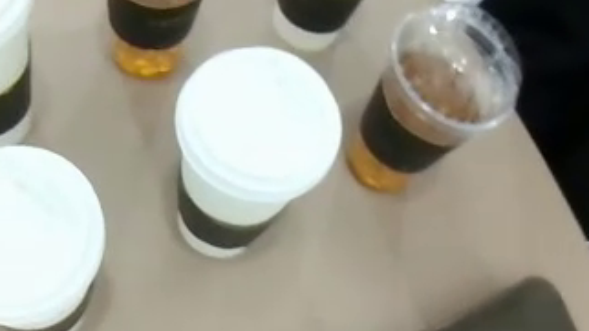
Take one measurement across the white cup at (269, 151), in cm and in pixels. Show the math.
True size ≈ 8.3 cm
Opposite edges: (182, 153), (337, 150)
Size in the image = sqrt((337 - 182)^2 + (153 - 150)^2) = 155 px
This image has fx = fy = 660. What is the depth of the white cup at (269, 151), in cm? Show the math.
Distance from the camera = focal length * true size / size in the image = 660 * 8.3 / 155 = 35.3 cm
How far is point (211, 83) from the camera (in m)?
0.353
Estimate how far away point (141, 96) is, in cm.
53.2
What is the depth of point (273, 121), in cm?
34.7
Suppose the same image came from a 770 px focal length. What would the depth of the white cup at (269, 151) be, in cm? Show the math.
Distance from the camera = focal length * true size / size in the image = 770 * 8.3 / 155 = 41.2 cm
